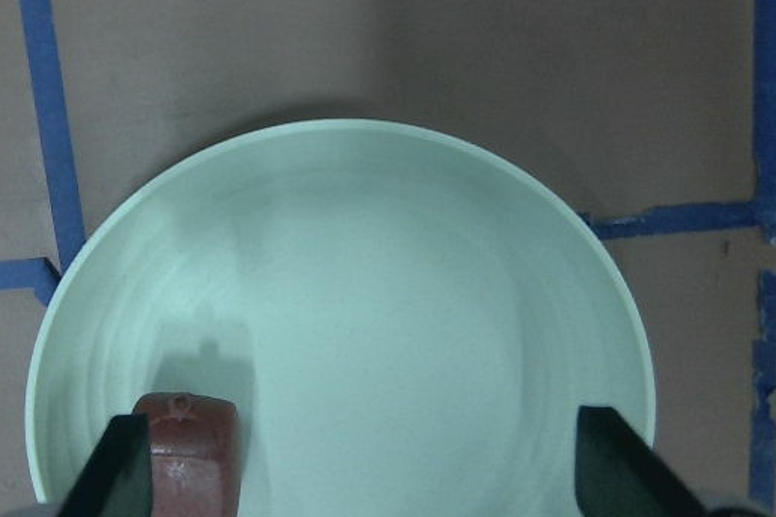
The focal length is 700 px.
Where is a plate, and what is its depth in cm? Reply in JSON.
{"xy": [408, 316], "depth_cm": 23.7}
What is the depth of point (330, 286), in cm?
23.4
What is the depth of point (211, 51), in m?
0.226
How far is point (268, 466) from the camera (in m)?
0.244
